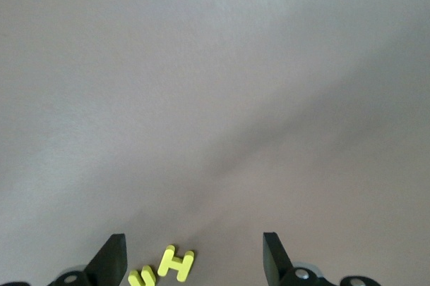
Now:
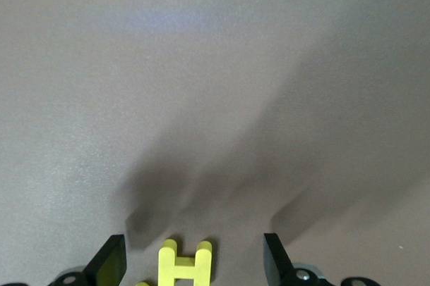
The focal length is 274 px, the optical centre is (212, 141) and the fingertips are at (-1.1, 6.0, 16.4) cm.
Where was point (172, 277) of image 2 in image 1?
[168, 266]
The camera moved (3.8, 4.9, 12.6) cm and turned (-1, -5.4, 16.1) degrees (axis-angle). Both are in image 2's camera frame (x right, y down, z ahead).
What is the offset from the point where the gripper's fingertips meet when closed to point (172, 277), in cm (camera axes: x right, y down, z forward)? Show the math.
Match in image 1: (168, 266)
Lens distortion: small
Without the rotation = (168, 266) rotated by (1, 5.4, -16.1) degrees = (229, 263)
Parallax in x = 229 - 172 = 57 px
Pixels from centre = 229 - 212 = 17 px
Depth = (focal length * move right - pixels from centre * move ahead) / parallax = (274 * 3.8 - 17 * 12.6) / 57 = (1041.2 - 214.2) / 57 = 827 / 57 = 14.5 cm
Right of the camera = (x - centre x) * depth / focal length = (172 - 212) * 14.5 / 274 = -2.1 cm
Down from the camera = (y - centre y) * depth / focal length = (277 - 141) * 14.5 / 274 = 7.2 cm
Offset = (right, down, depth) - fingertips = (-2.1, 7.2, 14.5) - (-1.1, 6.0, 16.4) = (-1.0, 1.2, -1.9) cm
Between the fingers? maybe
